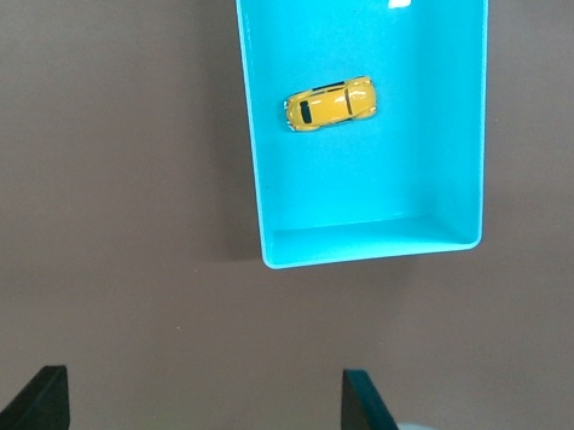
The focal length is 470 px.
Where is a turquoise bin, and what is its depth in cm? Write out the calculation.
Location: (388, 9)
Edge pixels: (248, 110), (485, 85)
Span in the image = sqrt((485 - 248)^2 + (110 - 85)^2) = 238 px
Actual span ≈ 25.9 cm
Depth = focal length * actual span / span in the image = 470 * 25.9 / 238 = 51.1 cm
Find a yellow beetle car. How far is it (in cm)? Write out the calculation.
Location: (316, 108)
Edge pixels: (287, 114), (375, 94)
Span in the image = sqrt((375 - 287)^2 + (114 - 94)^2) = 90 px
Actual span ≈ 10.5 cm
Depth = focal length * actual span / span in the image = 470 * 10.5 / 90 = 54.8 cm
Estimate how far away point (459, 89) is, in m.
0.501
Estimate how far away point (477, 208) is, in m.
0.496
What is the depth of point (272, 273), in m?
0.631
